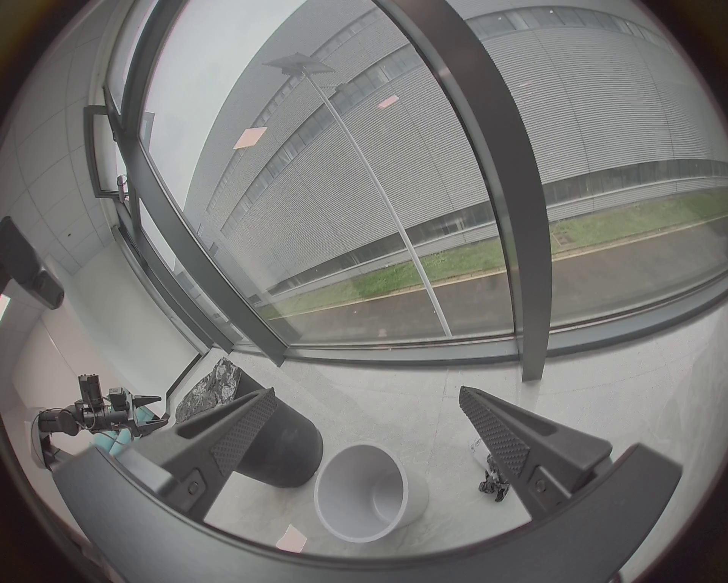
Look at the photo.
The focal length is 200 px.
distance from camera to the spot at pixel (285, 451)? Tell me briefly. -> That's 50.6 centimeters.
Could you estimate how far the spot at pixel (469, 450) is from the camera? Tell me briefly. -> About 41.6 centimeters.
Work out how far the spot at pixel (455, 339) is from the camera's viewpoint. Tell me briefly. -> 70.0 centimeters.
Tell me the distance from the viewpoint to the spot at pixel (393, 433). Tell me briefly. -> I'd estimate 58.1 centimeters.
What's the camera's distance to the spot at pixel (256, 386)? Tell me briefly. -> Its depth is about 55.6 centimeters.
